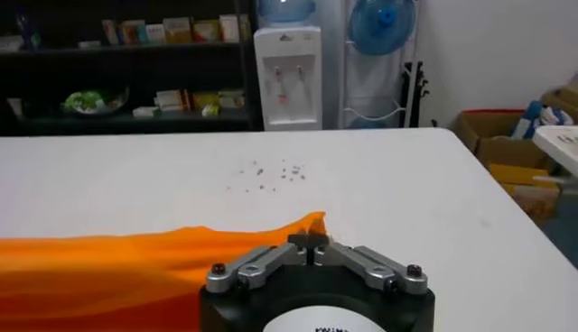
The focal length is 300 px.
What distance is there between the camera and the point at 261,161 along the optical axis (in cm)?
49.4

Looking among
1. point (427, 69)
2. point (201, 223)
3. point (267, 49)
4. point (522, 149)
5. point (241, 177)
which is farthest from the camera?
point (427, 69)

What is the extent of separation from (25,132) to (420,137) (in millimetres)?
2200

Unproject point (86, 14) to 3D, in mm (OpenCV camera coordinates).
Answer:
(-1164, -859, 1653)

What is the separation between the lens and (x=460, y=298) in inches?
10.24

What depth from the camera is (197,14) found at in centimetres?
161.4

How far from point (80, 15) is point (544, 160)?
259.5 centimetres

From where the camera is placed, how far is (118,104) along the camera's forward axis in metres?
1.746

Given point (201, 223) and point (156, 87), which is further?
point (156, 87)

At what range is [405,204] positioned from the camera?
37.5 cm

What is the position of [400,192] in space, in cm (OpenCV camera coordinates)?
(14.5, 3.4, 39.6)

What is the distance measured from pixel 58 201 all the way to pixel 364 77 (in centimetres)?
160.1

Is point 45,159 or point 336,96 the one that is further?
point 336,96

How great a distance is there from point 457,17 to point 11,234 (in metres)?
1.887

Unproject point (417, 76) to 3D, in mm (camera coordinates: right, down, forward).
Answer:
(670, -487, 1577)

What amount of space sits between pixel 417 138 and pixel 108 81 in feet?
6.346

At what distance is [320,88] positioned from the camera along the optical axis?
4.657ft

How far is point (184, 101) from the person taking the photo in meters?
1.750

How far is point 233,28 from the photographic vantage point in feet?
4.563

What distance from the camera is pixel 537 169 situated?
148.4 cm

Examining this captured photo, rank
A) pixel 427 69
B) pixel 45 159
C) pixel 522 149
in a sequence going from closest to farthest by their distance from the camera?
pixel 45 159 → pixel 522 149 → pixel 427 69

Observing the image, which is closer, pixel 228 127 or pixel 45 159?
pixel 45 159

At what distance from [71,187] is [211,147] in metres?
0.227
